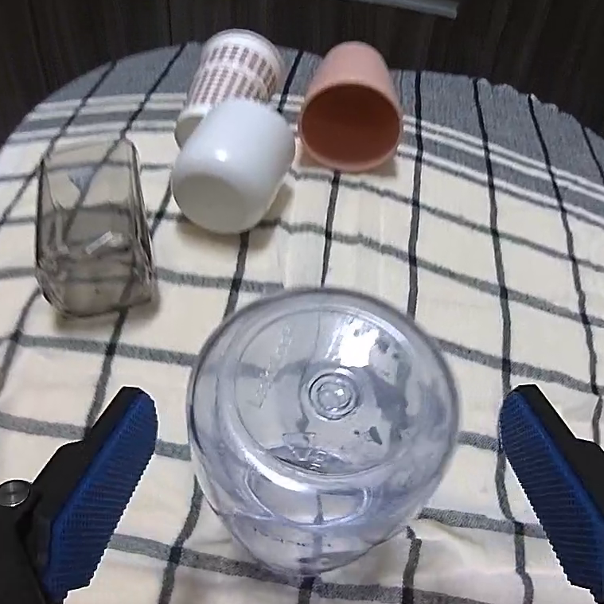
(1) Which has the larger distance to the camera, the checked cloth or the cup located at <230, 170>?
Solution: checked cloth
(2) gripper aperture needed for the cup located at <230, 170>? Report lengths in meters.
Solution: 0.06
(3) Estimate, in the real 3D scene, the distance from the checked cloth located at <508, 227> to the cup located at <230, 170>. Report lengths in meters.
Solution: 0.21
